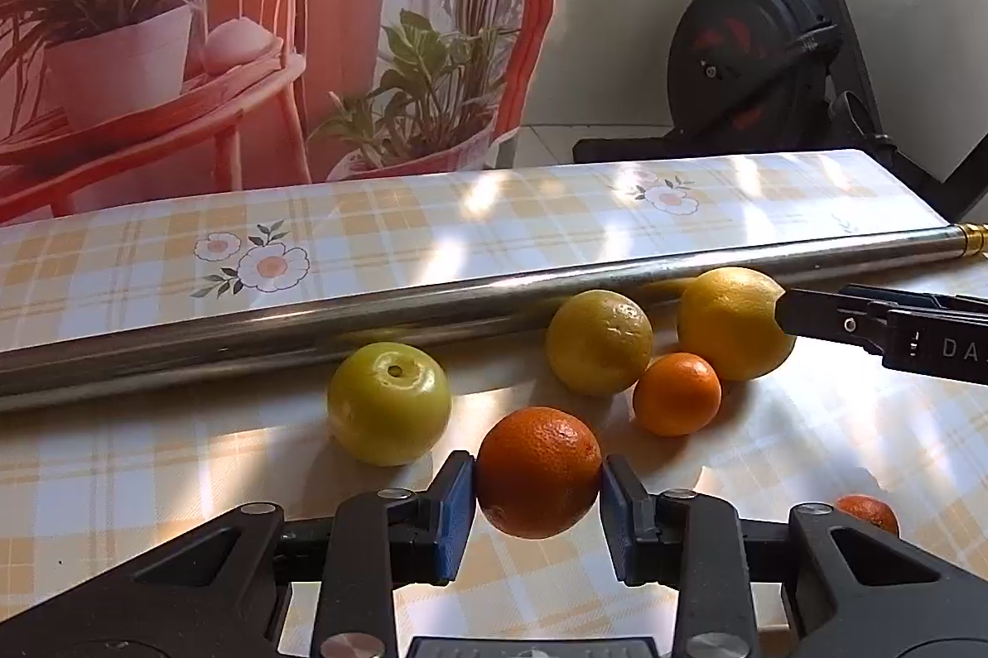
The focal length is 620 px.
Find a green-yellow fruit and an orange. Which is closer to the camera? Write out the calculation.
Green-yellow fruit: pixel (387, 393), depth: about 21.1 cm
Orange: pixel (538, 463), depth: about 13.4 cm
Compare the depths: 13.4 < 21.1
Answer: orange
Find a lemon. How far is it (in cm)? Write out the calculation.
Pixel: (598, 337)
Endpoints: (575, 391), (622, 295)
Apparent size = sqrt((622 - 575)^2 + (391 - 295)^2) = 107 px
Actual size: about 4.5 cm
Depth = focal length * actual size / apparent size = 620 * 4.5 / 107 = 26.1 cm
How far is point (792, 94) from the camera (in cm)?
106.9
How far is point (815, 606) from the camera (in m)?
0.072
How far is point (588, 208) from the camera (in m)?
0.394
